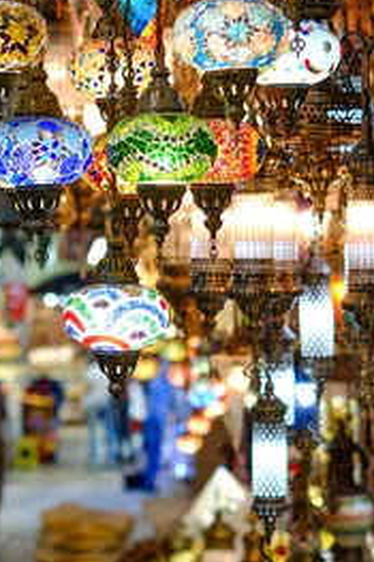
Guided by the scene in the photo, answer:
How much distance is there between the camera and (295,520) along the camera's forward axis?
296 inches

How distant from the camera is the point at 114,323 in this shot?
396 centimetres

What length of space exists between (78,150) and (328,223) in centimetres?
275

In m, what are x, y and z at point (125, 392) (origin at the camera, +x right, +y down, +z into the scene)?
(-0.12, 0.22, 4.02)

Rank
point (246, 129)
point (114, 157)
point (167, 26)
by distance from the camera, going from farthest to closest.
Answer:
1. point (167, 26)
2. point (246, 129)
3. point (114, 157)

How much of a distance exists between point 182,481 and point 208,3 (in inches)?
486

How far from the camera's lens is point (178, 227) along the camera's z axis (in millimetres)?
5799

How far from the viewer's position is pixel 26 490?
65.7 ft

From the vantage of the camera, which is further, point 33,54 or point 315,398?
point 315,398

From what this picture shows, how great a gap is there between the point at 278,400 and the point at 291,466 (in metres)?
1.75

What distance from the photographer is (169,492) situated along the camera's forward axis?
643 inches

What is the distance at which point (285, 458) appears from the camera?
5.44m

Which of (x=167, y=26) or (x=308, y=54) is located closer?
(x=308, y=54)

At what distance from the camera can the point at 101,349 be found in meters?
3.99

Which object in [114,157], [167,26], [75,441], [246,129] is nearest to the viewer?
[114,157]

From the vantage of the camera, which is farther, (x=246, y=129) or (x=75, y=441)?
(x=75, y=441)

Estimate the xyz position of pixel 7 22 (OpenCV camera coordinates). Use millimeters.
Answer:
(-325, -469, 3690)

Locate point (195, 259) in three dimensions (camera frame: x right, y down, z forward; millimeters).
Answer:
(21, -52, 4955)

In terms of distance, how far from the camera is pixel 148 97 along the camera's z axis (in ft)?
12.3

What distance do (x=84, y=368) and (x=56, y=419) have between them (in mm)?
2312

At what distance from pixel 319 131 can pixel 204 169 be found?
1.04 m

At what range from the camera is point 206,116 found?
4.14 meters

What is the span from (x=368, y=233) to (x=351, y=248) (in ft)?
0.17
